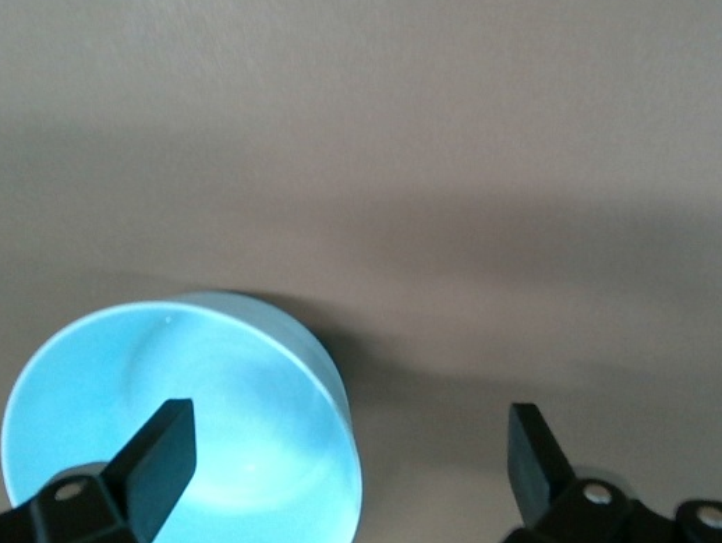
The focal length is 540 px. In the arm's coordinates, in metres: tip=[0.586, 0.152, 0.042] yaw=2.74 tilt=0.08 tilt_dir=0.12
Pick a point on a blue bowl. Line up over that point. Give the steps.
Blue bowl: pixel (275, 485)
Going straight down, the gripper lands at: (371, 355)
Gap right in the picture ≈ -0.038 m
Gap up in the picture ≈ -0.052 m
Picture right, in the arm's axes = (cos(yaw), sin(yaw)) = (cos(2.74), sin(2.74)) = (-0.920, 0.391)
Picture up, in the arm's axes = (-sin(yaw), cos(yaw)) = (-0.391, -0.920)
Move = gap right × picture right + gap up × picture up = -0.038 × (-0.920, 0.391) + (-0.052) × (-0.391, -0.920) = (0.055, 0.033) m
New position = tip + move = (0.586, 0.152) + (0.055, 0.033) = (0.641, 0.185) m
Distance to move = √(0.055² + 0.033²) = 0.064 m
Lined up already (within 0.02 m)? 0.064 ≥ 0.02, so no
